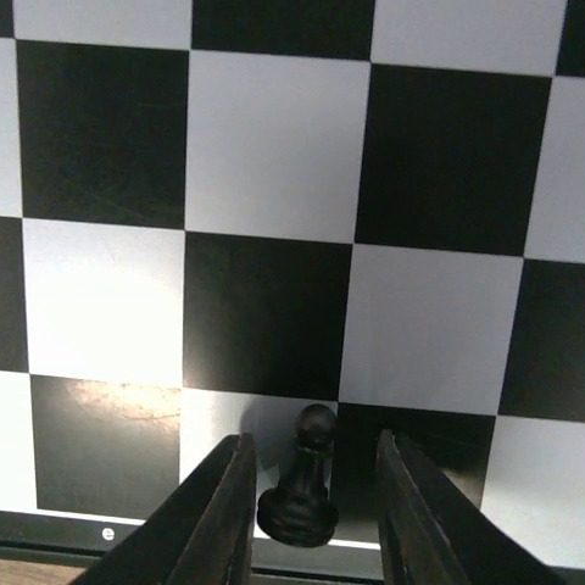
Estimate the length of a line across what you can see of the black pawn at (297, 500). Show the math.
True size ≈ 2.5 cm
Edge pixels: (297, 417), (297, 546)
Size in the image = 546 − 417 = 129 px
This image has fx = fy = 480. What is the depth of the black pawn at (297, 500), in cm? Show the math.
Depth = focal length × true size ÷ size in the image = 480 × 2.5 ÷ 129 = 9.3 cm
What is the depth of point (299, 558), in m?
0.102
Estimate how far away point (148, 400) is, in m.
0.096
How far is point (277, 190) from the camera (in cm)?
8.7
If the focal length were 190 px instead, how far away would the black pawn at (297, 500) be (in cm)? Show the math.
Depth = focal length × true size ÷ size in the image = 190 × 2.5 ÷ 129 = 3.7 cm
